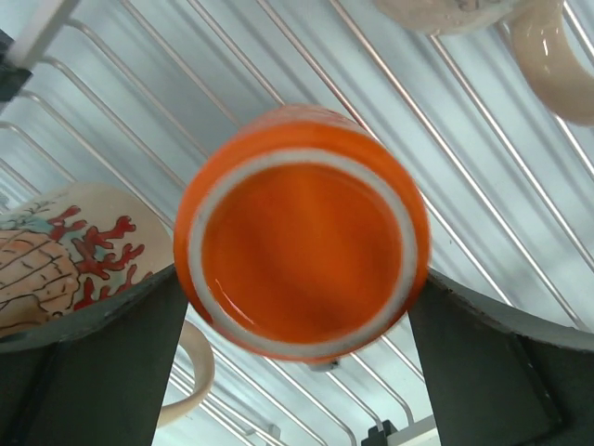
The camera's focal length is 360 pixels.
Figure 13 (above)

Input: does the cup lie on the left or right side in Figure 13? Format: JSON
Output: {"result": "right"}
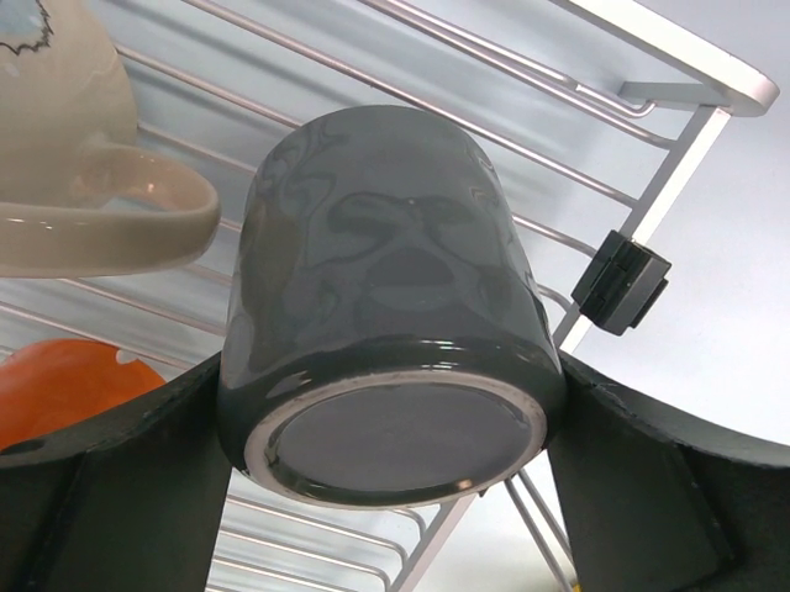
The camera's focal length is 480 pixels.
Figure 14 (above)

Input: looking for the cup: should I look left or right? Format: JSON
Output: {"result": "left"}
